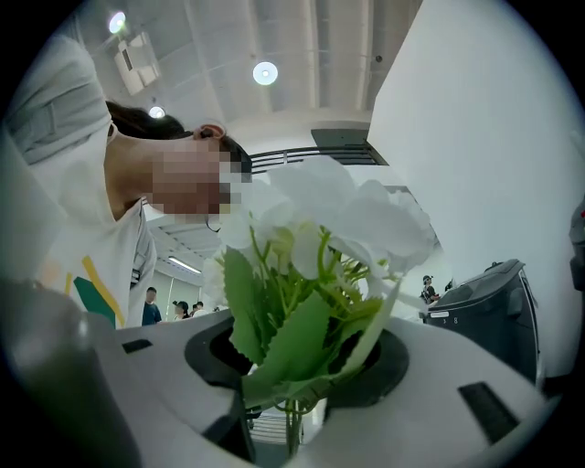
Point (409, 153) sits 50.9 inches from the camera.
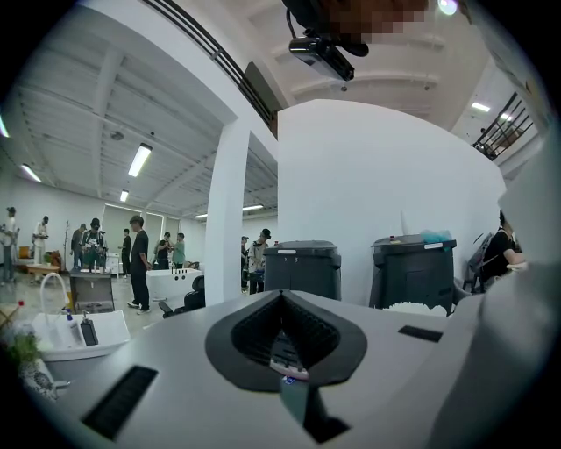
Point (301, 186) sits 72.2 inches from the camera.
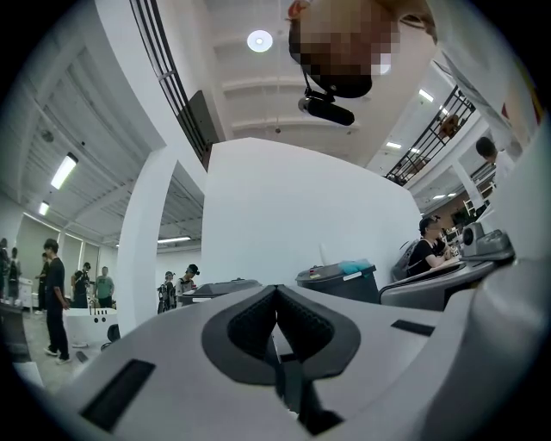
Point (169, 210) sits 98.1 inches from the camera.
